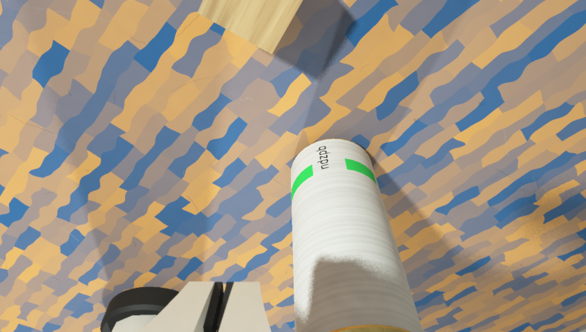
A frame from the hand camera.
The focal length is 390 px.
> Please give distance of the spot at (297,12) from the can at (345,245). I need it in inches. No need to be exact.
5
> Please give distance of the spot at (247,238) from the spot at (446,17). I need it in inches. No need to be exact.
8
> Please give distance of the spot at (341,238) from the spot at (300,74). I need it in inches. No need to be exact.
4
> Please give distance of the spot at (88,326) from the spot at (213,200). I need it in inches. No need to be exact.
8
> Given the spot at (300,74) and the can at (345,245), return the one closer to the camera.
can at (345,245)
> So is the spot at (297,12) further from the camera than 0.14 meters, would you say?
Yep.
